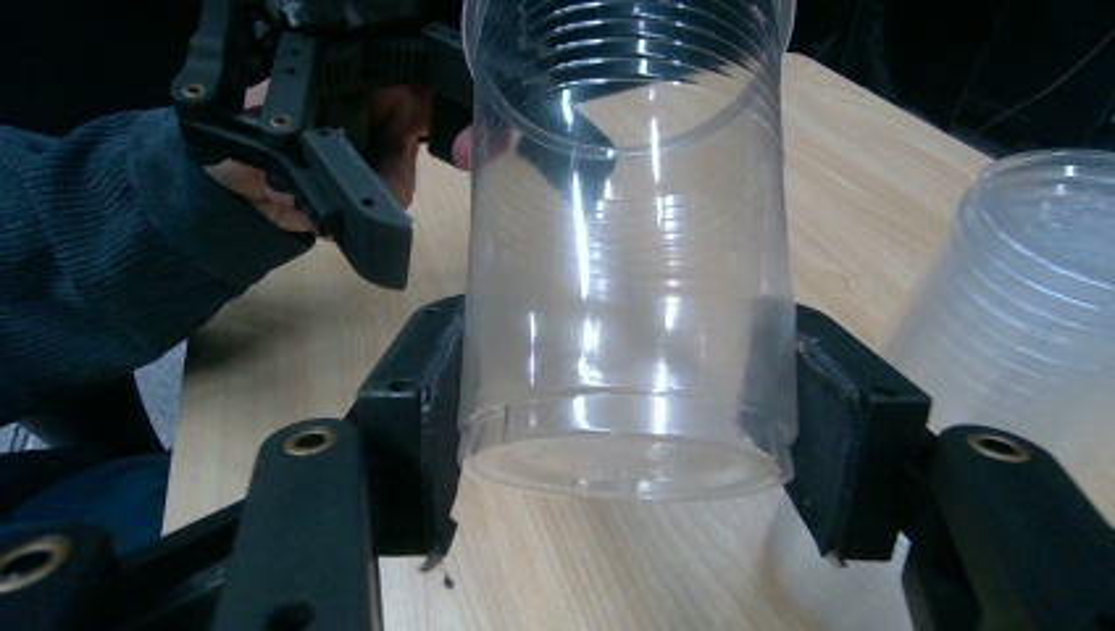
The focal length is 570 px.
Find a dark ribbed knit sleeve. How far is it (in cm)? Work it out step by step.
Position in the image: (138, 245)
Edges: (127, 114), (158, 356)
Span in pixels = √((158 − 127)² + (356 − 114)²) = 244 px
Physical span ≈ 12.1 cm
Depth = focal length × physical span ÷ span in pixels = 570 × 12.1 ÷ 244 = 28.3 cm
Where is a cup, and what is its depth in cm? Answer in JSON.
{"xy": [629, 400], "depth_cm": 6.8}
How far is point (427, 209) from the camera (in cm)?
45.6
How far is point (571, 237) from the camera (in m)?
0.07
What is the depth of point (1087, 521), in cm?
5.4
